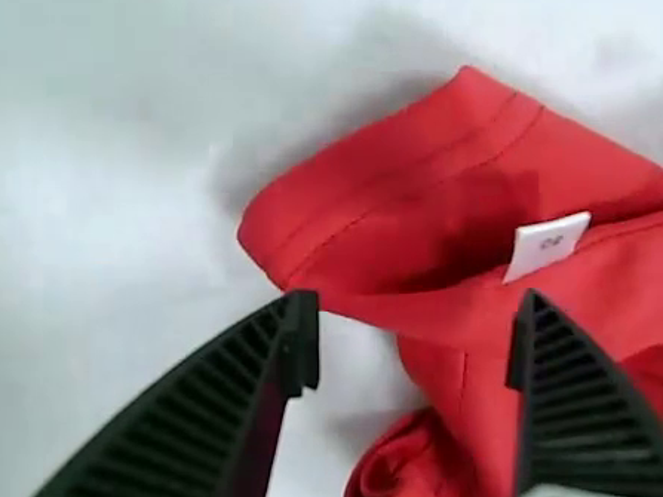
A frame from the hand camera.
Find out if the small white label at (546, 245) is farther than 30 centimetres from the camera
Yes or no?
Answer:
No.
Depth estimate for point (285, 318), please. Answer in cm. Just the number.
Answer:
12.2
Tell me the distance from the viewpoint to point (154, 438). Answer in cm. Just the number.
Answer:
9.3
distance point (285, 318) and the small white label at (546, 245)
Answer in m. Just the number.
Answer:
0.064
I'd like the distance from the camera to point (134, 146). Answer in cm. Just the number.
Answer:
15.4
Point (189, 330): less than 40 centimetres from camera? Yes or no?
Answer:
Yes.
